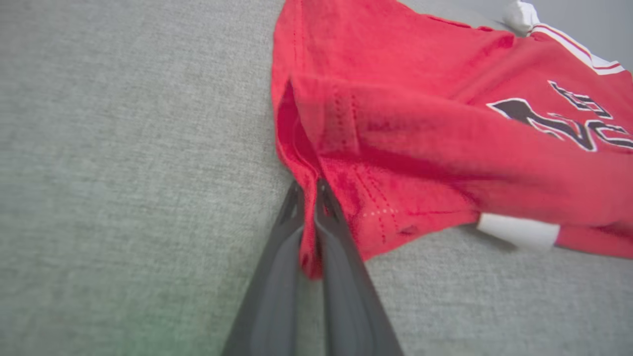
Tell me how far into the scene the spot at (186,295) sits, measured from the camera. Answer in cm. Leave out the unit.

7.8

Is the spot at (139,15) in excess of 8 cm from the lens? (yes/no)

yes

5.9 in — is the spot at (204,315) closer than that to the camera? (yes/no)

yes

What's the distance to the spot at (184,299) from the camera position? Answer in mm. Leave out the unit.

78

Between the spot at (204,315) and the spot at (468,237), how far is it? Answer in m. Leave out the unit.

0.112

